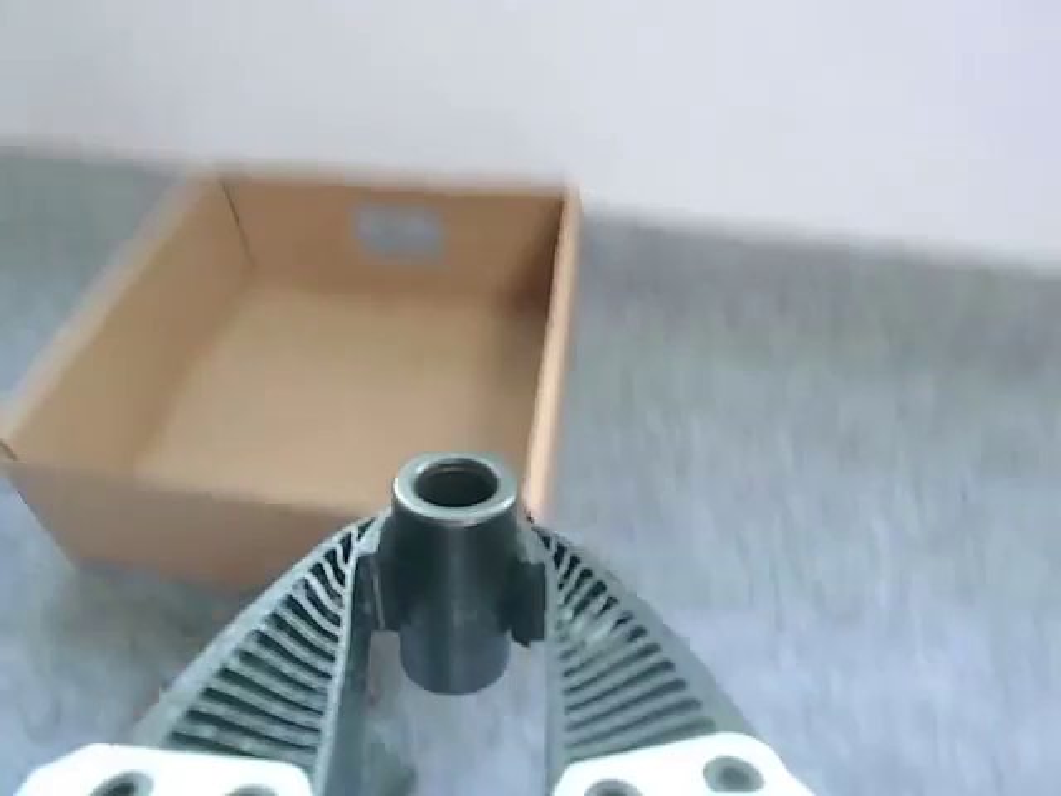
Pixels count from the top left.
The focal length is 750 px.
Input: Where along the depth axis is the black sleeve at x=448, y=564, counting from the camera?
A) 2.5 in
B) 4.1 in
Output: B
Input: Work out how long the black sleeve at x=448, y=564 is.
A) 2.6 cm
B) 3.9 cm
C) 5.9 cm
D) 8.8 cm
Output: B
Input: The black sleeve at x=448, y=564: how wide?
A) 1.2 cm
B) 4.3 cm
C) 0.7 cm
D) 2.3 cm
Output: D
